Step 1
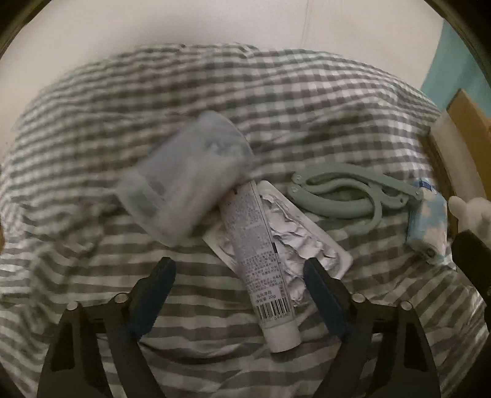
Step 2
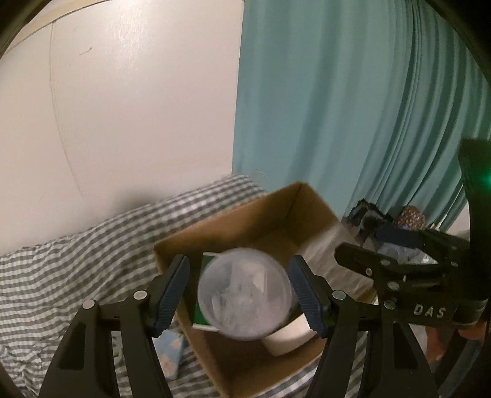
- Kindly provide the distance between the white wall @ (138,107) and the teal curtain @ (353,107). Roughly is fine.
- roughly 0.73 m
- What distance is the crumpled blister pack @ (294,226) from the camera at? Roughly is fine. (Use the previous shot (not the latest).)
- roughly 0.13 m
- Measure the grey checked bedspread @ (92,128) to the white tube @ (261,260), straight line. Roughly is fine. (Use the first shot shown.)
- roughly 0.21 m
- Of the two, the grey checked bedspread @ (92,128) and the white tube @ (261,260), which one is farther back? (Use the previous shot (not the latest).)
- the grey checked bedspread
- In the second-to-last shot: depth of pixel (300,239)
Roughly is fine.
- roughly 0.13 m
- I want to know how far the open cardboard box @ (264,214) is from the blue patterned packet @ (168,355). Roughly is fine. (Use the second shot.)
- roughly 0.26 m
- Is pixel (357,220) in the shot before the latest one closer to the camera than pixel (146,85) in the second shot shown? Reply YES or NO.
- YES
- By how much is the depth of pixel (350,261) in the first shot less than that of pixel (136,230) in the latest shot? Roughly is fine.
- 0.19 m
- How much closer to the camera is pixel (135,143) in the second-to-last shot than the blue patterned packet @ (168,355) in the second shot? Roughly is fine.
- 0.03 m
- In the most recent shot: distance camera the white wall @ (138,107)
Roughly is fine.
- roughly 0.25 m
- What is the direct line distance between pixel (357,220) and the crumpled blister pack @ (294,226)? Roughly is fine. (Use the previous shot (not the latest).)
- roughly 0.06 m
